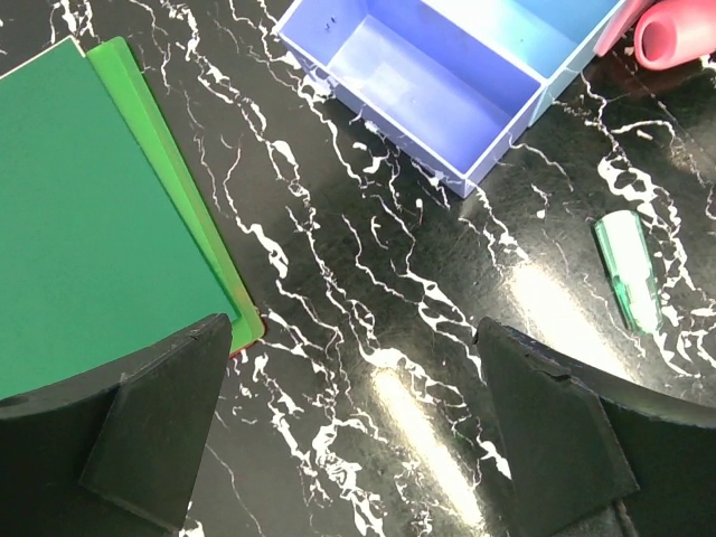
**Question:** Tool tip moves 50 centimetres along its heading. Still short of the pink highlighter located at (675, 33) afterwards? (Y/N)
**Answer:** N

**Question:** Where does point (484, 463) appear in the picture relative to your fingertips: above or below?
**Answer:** below

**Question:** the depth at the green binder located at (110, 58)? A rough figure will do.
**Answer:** about 40 centimetres

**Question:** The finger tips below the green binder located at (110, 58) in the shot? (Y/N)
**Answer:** Y

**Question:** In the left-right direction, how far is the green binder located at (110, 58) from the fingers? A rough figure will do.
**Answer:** left: 23 centimetres

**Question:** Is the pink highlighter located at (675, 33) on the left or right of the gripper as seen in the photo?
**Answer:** right

